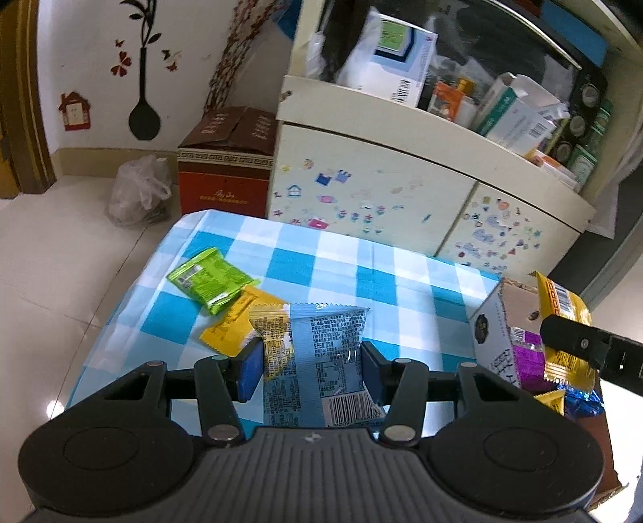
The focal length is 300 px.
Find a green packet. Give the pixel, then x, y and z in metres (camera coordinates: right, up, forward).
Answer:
(209, 280), at (-0.113, -0.004, 0.314)

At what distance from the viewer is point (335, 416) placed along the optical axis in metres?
0.130

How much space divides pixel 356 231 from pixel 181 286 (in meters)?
0.251

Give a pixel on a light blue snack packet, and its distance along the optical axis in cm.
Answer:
(321, 362), 13.9 cm

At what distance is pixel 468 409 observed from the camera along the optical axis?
66 mm

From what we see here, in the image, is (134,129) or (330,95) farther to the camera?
(134,129)

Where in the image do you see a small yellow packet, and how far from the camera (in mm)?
(237,322), 274 mm

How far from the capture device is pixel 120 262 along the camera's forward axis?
65.0 cm

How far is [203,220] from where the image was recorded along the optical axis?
0.395 meters

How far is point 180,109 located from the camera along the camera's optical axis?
723 mm

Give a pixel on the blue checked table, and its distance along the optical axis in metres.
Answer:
(353, 270), 0.384 metres

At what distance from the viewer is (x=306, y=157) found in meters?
0.348

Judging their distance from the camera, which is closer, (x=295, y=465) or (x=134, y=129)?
(x=295, y=465)

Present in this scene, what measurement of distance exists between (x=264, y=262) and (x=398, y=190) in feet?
0.644

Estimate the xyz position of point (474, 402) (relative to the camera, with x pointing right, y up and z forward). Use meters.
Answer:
(0.045, -0.035, 0.069)

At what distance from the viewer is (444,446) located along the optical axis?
0.053 meters

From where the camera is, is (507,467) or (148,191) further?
(148,191)

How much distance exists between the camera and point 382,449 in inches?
2.16

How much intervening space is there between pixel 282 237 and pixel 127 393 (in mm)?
336

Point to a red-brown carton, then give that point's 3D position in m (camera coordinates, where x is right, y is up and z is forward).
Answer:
(229,160), at (-0.162, 0.225, 0.537)

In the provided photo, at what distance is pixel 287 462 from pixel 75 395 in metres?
0.287

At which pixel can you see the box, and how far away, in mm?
(498,322), 293 mm

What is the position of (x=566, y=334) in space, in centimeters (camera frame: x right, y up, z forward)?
(13.3, -3.1, 11.3)
